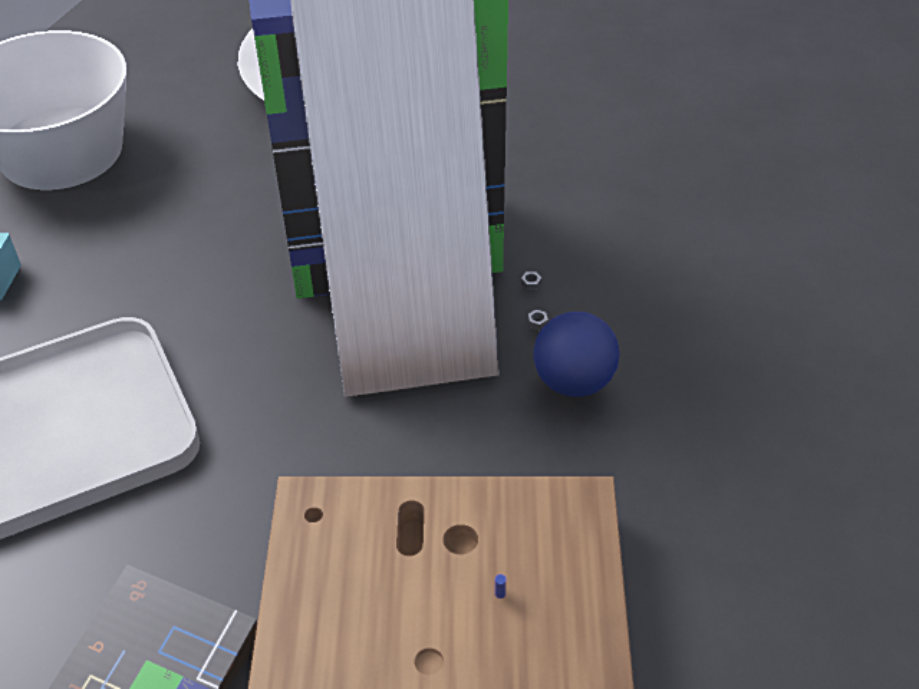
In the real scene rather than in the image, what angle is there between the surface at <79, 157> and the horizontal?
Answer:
75°
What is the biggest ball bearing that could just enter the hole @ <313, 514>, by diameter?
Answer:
8 mm
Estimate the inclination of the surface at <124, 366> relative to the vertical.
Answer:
90°
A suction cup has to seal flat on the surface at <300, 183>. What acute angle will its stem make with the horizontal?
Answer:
0°
